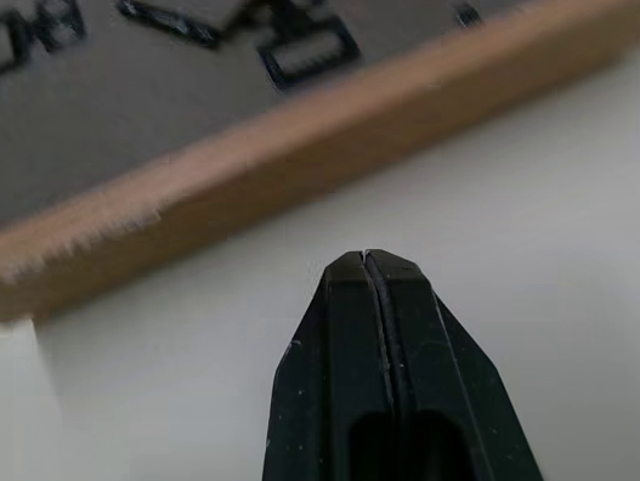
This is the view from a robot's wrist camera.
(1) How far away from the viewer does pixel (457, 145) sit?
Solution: ~5.0 inches
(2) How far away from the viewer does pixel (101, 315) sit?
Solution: ~4.7 inches
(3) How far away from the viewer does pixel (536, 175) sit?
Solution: ~4.8 inches
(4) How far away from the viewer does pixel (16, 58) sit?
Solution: ~5.1 inches
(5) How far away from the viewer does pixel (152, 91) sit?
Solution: ~4.7 inches
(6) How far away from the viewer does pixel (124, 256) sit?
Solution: ~4.5 inches
